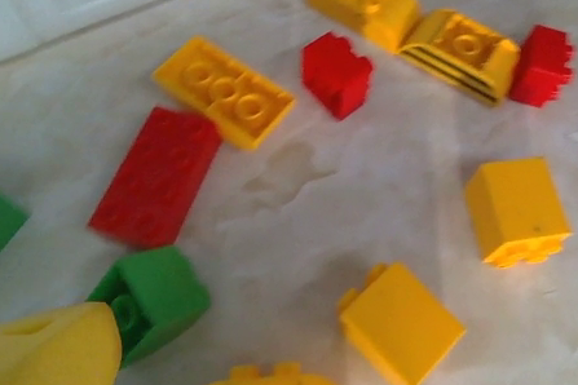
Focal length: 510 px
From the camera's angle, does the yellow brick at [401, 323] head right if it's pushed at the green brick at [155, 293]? no
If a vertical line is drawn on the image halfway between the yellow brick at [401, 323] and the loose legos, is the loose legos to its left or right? left
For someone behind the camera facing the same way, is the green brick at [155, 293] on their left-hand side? yes
